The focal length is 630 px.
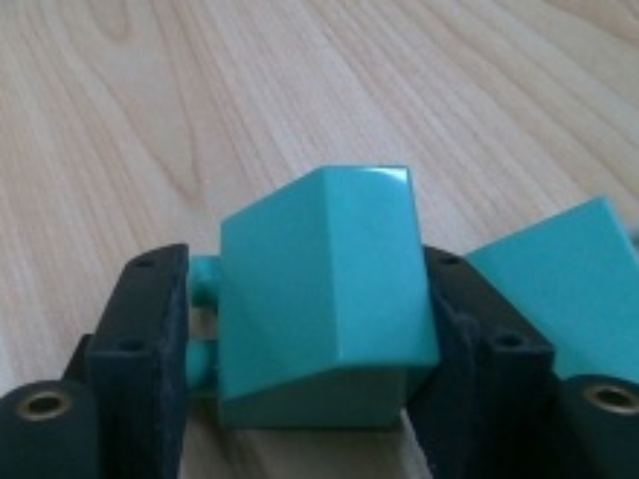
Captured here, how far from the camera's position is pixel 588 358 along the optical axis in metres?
0.10

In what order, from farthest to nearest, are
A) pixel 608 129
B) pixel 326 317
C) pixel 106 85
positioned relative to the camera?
pixel 608 129 → pixel 106 85 → pixel 326 317

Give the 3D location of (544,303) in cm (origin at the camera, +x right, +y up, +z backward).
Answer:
(3.5, -1.0, -10.4)

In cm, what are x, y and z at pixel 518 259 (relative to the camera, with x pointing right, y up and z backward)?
(3.2, -0.3, -10.8)

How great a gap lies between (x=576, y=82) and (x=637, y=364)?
9.3 centimetres

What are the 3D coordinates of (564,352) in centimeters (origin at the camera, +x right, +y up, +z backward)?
(3.7, -1.7, -10.0)

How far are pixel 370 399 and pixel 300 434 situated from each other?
0.03m

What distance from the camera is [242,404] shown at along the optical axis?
87 mm

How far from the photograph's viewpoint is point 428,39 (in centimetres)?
16.5

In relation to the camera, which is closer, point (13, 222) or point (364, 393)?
point (364, 393)

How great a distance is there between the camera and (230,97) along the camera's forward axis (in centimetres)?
14.3

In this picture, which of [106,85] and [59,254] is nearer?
[59,254]

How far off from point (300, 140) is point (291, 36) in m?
0.03

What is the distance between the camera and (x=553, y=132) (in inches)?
6.14

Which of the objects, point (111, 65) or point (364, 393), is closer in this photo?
point (364, 393)

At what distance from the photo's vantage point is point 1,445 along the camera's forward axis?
0.06 metres

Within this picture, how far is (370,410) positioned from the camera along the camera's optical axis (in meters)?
0.10

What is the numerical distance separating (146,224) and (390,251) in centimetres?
5.7

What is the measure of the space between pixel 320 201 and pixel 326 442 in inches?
1.77

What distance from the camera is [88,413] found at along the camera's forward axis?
62 mm

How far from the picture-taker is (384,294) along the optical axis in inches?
3.22

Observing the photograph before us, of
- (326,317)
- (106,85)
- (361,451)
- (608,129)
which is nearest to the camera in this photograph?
(326,317)
